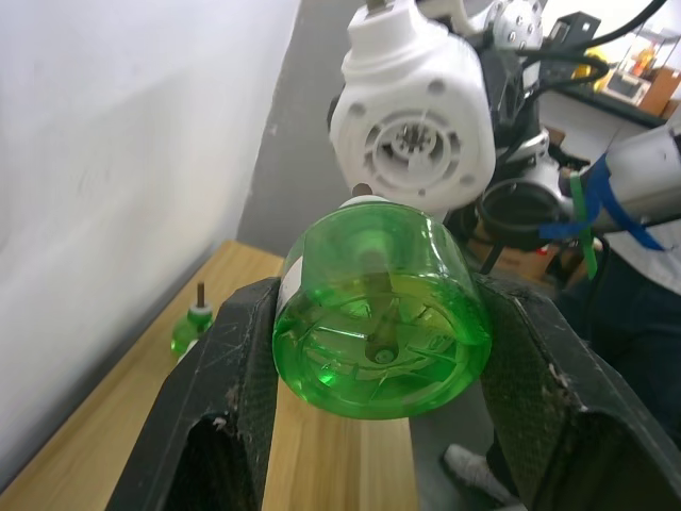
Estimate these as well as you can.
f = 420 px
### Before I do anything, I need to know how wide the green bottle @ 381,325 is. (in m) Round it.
0.04 metres

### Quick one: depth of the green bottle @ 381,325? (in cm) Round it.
That's 8 centimetres.

